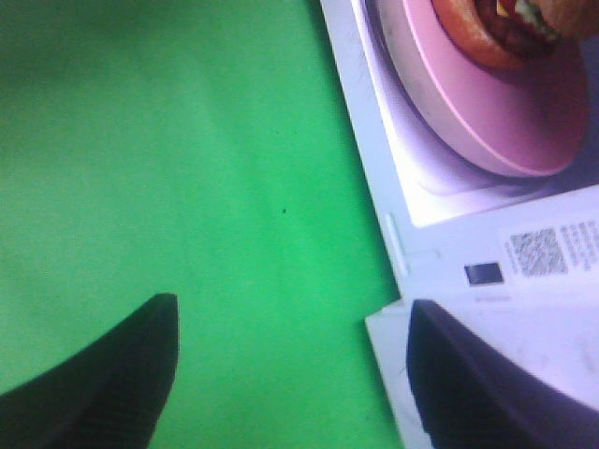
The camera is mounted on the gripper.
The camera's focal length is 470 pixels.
shallower of the burger at (495, 23) and the surface at (215, 334) = The surface at (215, 334).
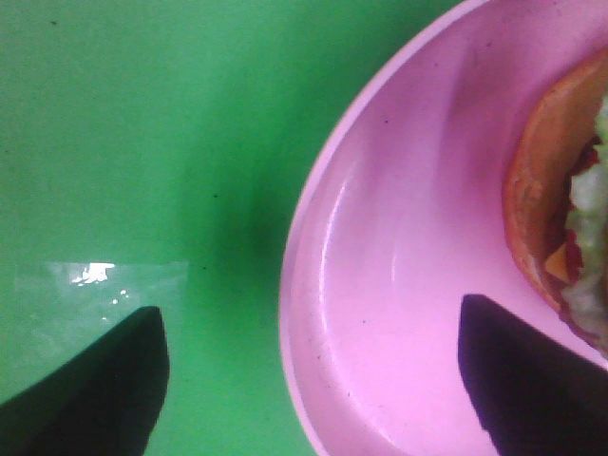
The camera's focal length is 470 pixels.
shallower of the burger at (561, 222) and the surface at (290, 42) = The burger at (561, 222).
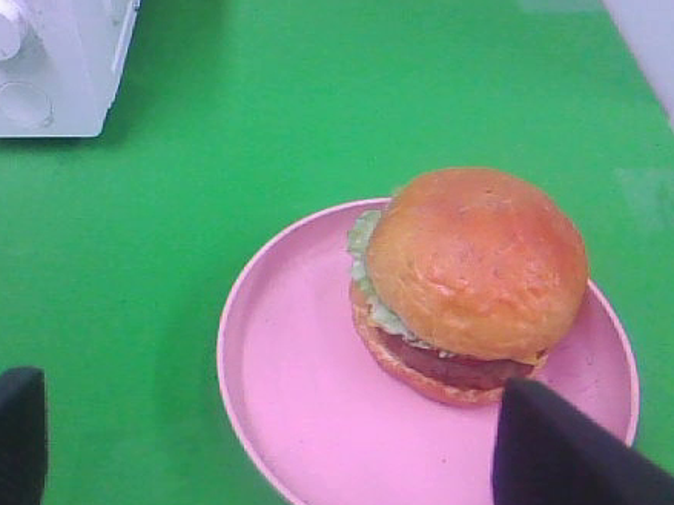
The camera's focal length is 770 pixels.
shallower of the burger at (470, 278) and the surface at (66, 310) = The burger at (470, 278).
